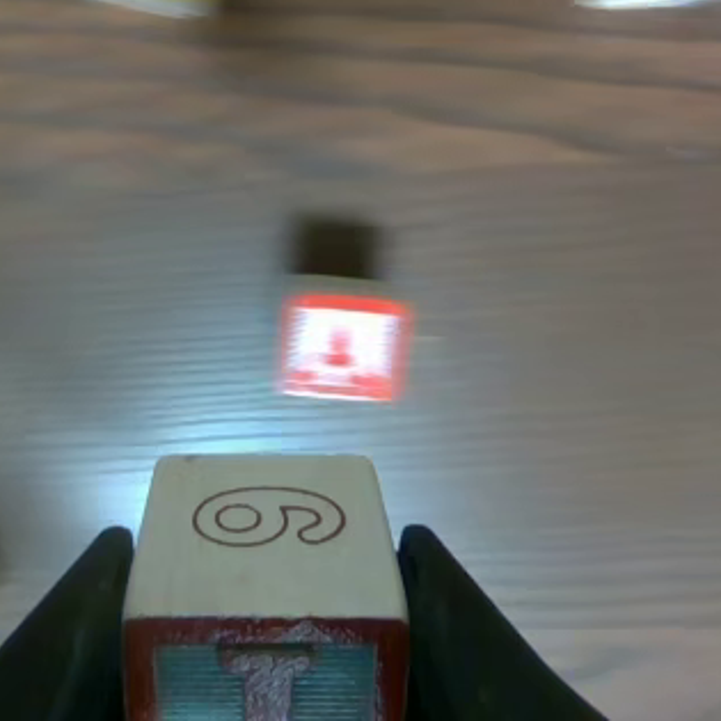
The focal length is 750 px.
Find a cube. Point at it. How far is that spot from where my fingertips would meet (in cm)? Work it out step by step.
Where the fingertips would meet: pixel (242, 573), depth: about 9.5 cm
Cube: pixel (262, 605), depth: about 7.6 cm
Forward = object depth - fingertip depth = 7.6 - 9.5 = -1.9 cm
Right of the fingertips: about 0.2 cm
Down from the fingertips: about -0.3 cm
Straight-line distance = sqrt(forward^2 + right^2 + down^2) = sqrt((-1.9)^2 + 0.2^2 + (-0.3)^2) = 1.9 cm
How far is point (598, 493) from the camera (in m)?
0.253
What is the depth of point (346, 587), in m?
0.078
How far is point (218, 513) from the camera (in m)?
0.090
